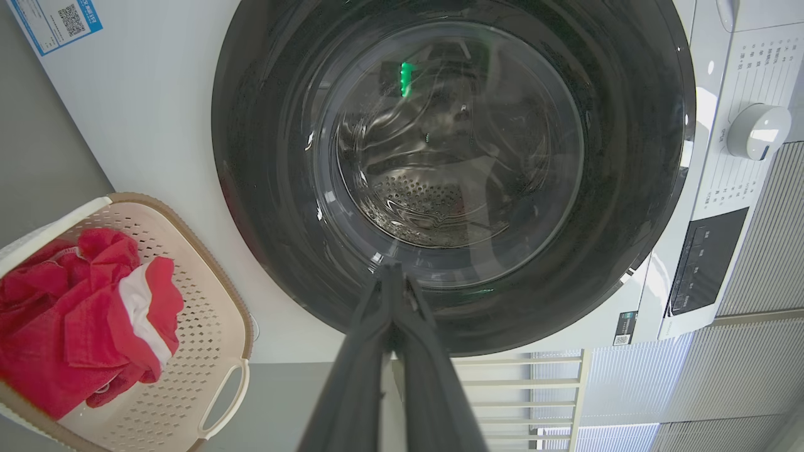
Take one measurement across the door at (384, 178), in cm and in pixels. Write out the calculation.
Real span ~ 44.5 cm
Edge pixels: (219, 178), (683, 178)
Apparent span = 683 - 219 = 464 px
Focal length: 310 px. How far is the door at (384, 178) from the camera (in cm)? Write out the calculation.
Distance = focal length * real span / apparent span = 310 * 44.5 / 464 = 29.7 cm
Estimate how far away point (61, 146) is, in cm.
35.5
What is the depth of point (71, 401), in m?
0.26
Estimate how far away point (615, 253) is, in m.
0.31
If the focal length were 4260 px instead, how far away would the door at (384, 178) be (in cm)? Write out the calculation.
Distance = focal length * real span / apparent span = 4260 * 44.5 / 464 = 408.6 cm
